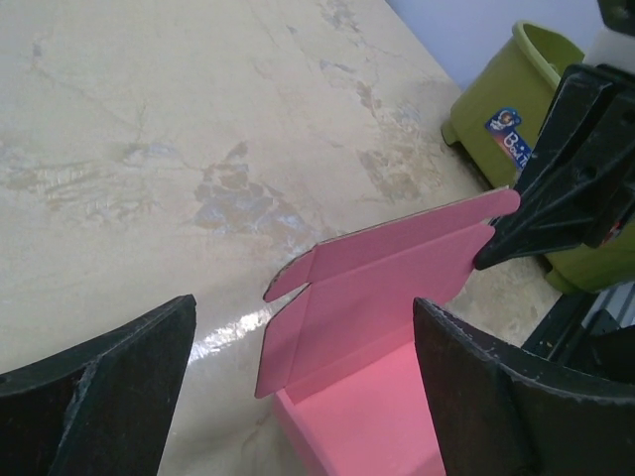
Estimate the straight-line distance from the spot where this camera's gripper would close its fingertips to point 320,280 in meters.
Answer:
0.015

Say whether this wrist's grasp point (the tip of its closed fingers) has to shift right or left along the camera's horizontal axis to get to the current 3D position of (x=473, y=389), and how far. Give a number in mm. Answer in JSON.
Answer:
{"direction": "right", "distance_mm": 43}

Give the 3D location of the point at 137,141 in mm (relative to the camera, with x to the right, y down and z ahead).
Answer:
(-163, -87, 335)

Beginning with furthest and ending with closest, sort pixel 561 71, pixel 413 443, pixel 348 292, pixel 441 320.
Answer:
pixel 561 71 → pixel 413 443 → pixel 348 292 → pixel 441 320

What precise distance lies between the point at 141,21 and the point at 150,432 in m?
0.449

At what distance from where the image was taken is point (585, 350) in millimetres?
483

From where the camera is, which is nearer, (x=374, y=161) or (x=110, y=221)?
(x=110, y=221)

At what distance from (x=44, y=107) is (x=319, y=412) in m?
0.316

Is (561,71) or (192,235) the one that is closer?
(192,235)

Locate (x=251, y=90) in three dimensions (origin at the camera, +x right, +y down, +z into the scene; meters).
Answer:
(-0.083, -0.173, 0.443)

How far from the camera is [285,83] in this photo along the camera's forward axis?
48.1 cm

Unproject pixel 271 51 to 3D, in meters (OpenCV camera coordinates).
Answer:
(-0.069, -0.248, 0.502)

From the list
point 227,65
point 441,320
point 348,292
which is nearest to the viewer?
point 441,320

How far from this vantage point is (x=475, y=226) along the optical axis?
0.214 meters

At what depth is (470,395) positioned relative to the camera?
9.1cm

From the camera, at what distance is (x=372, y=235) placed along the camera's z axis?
159mm

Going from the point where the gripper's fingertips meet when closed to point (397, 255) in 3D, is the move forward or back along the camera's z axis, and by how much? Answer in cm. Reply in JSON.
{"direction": "forward", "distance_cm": 3.4}

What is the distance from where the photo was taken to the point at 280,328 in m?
0.163

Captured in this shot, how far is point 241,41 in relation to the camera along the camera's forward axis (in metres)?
0.483

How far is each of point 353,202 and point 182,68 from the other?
232 mm

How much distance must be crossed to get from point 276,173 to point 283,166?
15 millimetres

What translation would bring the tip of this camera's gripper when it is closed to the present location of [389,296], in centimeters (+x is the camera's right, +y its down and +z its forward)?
(4.3, 0.5, 5.6)

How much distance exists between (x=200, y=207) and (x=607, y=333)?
0.510 meters

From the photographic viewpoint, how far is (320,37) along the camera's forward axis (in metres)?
0.585

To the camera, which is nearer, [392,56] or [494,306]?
[494,306]

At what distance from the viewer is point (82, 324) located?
0.245 metres

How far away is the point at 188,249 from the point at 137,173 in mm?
79
